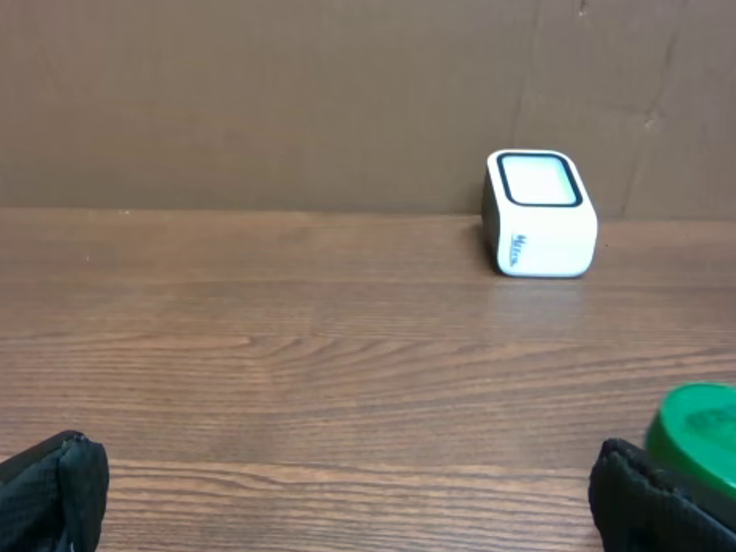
* **depth of the spot at (527, 255):** 49.0 centimetres.
* **foreground pick, the spot at (600, 155) vs the spot at (201, 380):** The spot at (201, 380).
* **camera-to-spot at (676, 510) distance:** 7.5 centimetres.
* **camera range to the spot at (56, 274):** 48.0 centimetres.
* **the spot at (494, 329) observed depth:** 42.5 centimetres.
